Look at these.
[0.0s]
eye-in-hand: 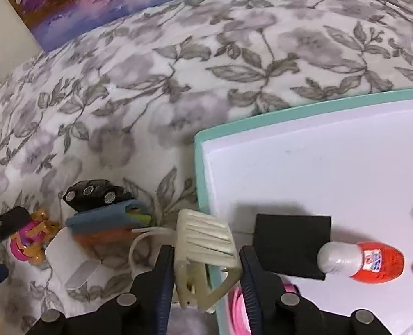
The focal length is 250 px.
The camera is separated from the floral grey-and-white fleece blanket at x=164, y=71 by 0.27 metres.
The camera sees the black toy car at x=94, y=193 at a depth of 0.20 metres.
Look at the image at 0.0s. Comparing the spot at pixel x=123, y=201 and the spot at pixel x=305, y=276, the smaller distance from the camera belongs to the spot at pixel x=305, y=276.
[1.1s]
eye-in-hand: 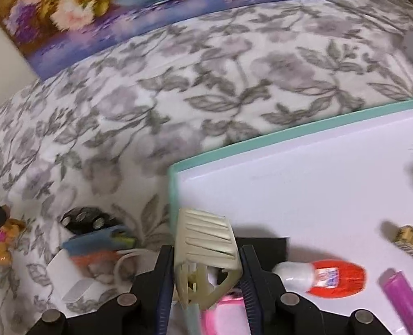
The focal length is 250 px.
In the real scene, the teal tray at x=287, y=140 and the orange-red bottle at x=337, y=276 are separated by 0.12 metres, point to point.
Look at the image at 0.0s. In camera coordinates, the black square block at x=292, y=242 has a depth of 0.15 metres.
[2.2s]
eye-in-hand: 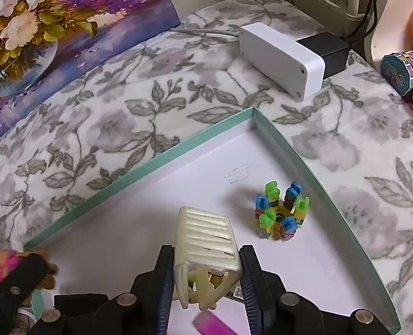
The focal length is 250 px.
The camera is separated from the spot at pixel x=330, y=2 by 0.33 metres.
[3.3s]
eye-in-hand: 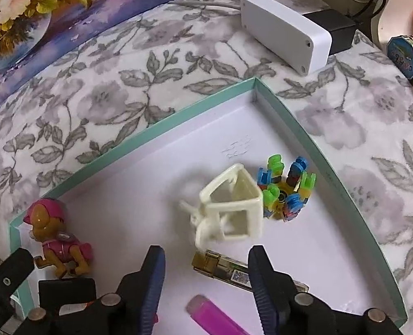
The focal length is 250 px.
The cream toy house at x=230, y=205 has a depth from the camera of 0.14 metres.
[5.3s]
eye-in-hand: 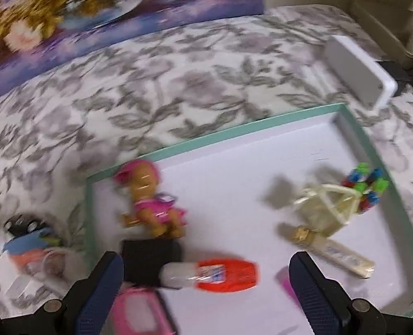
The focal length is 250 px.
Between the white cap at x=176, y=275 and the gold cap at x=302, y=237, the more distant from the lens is the gold cap.
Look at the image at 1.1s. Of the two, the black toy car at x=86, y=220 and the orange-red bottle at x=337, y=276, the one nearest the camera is the orange-red bottle.
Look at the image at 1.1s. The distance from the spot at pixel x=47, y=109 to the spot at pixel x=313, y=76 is 0.42 metres.
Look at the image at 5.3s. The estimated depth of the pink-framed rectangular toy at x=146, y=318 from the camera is 0.19 metres.
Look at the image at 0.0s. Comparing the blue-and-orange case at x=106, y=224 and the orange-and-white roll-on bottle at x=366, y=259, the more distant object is the blue-and-orange case.
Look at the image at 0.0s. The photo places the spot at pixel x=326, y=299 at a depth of 0.15 metres.
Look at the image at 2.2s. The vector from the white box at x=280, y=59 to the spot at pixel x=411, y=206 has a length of 0.20 metres.
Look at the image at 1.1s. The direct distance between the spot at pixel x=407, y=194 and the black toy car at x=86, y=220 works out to 0.30 metres.
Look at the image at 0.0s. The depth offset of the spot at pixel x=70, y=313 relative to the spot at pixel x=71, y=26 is -0.17 metres.
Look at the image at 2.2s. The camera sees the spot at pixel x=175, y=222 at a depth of 0.22 metres.
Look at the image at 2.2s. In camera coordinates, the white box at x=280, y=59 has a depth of 0.24 metres.
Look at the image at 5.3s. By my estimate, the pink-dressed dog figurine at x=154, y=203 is 0.22 metres from the camera.
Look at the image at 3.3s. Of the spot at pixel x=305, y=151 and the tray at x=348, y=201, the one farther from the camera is the spot at pixel x=305, y=151.
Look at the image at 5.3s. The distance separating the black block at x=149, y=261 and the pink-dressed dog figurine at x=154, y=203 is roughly 0.05 metres.
